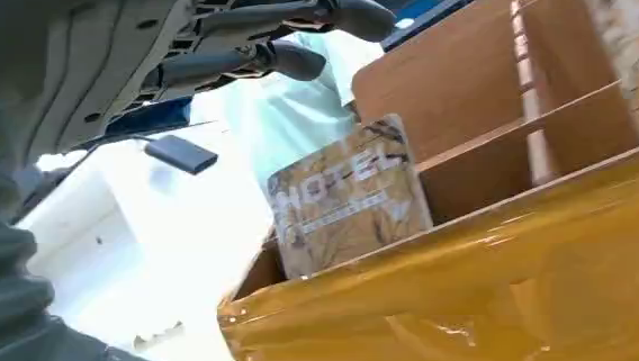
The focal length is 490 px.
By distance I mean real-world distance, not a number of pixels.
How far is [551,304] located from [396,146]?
62 millimetres

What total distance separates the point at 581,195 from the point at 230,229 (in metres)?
0.593

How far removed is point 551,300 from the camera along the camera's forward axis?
9.5cm

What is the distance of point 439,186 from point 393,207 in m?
0.014

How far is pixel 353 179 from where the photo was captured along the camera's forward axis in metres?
0.145

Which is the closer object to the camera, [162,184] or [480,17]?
[480,17]

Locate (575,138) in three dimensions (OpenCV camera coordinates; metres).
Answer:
(0.065, -0.011, 0.116)

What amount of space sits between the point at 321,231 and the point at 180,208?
1.635ft

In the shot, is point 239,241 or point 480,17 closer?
point 480,17

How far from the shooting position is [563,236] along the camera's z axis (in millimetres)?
91

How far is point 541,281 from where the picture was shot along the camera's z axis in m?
0.095

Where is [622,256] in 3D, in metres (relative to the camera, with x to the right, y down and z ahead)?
(0.059, 0.015, 0.086)

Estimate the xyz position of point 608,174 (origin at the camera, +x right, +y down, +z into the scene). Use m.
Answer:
(0.054, -0.001, 0.085)

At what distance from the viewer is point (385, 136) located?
0.141 meters

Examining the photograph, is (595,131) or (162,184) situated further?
(162,184)

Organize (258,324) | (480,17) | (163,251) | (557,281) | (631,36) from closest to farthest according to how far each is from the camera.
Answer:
(631,36), (557,281), (258,324), (480,17), (163,251)

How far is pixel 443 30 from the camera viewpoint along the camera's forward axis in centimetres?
25.1

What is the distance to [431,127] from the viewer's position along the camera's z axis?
264mm

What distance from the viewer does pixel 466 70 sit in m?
0.248

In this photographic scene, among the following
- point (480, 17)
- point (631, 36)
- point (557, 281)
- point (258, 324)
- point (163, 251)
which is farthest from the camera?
point (163, 251)

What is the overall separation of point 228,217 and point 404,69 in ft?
1.444

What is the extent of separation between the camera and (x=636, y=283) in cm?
8.6

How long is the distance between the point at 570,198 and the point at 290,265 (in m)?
0.092
